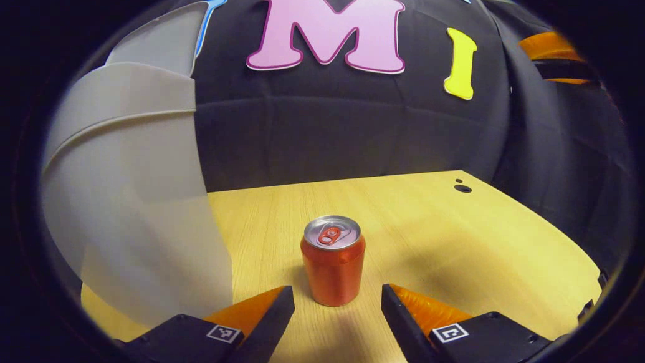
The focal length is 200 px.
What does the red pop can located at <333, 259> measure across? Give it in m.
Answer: Around 0.057 m
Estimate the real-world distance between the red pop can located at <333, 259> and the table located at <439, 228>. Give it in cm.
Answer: Around 27.8 cm
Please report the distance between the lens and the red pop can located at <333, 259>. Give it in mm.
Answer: Around 173 mm
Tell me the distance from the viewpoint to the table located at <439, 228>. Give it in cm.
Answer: Around 36.0 cm
